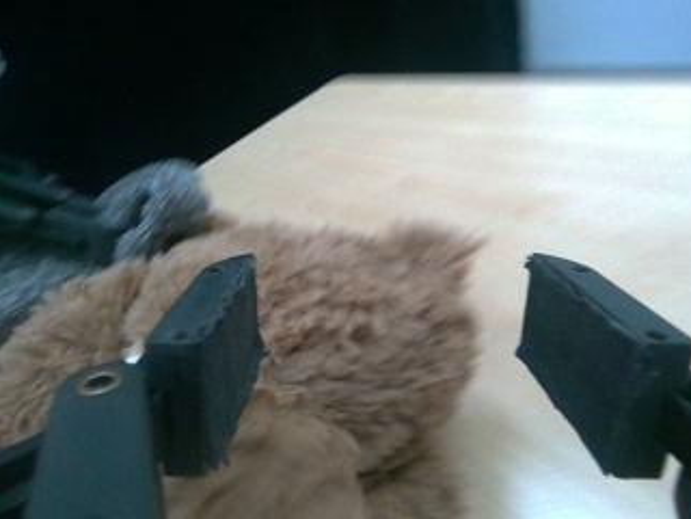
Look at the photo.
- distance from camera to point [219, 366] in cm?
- 7.1 centimetres.
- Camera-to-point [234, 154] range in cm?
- 64.9 centimetres.
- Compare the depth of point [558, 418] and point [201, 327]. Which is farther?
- Point [558, 418].
